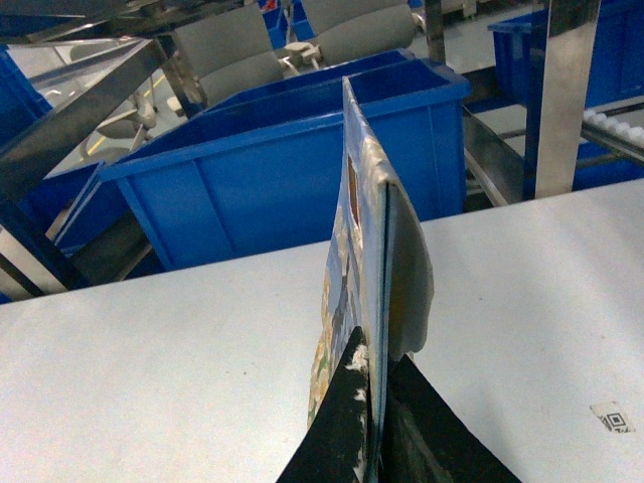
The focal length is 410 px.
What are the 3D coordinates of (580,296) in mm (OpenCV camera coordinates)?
(207, 37, 335)

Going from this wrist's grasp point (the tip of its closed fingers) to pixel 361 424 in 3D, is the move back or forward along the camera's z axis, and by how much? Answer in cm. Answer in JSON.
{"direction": "back", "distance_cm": 3.2}

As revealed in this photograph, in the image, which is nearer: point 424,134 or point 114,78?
point 424,134

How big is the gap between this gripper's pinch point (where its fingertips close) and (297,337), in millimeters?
294

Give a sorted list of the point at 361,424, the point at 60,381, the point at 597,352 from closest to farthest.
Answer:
the point at 361,424 → the point at 597,352 → the point at 60,381

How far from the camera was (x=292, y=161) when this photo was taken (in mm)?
494

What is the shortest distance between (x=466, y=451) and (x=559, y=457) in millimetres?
246

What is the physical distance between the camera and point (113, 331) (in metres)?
0.466

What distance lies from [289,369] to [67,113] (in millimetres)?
650

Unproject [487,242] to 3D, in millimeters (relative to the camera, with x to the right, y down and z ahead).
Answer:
(158, -10, 408)

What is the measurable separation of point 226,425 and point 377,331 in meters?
0.304

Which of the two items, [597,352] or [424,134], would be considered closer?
[597,352]

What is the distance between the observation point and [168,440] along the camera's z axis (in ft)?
1.106

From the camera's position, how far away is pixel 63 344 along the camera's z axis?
47.3cm

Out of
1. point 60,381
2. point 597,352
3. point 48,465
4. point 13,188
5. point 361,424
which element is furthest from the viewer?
point 13,188

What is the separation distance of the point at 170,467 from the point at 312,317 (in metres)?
0.173

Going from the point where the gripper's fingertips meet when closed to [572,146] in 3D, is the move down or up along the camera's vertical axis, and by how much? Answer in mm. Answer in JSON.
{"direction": "up", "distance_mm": 127}

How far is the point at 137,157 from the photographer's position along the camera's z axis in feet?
1.941

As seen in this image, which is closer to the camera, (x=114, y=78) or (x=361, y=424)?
(x=361, y=424)

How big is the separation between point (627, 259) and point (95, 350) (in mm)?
543

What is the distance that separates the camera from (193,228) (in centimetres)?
55.9

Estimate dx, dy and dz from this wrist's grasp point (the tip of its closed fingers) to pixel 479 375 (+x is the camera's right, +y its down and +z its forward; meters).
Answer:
(0.105, 0.073, 0.208)

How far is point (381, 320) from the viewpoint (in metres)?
0.073

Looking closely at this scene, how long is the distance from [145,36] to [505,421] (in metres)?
1.041

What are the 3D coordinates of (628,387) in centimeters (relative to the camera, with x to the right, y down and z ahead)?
(20.2, 9.3, 27.3)

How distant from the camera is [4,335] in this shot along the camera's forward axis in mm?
515

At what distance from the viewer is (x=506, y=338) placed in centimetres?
32.5
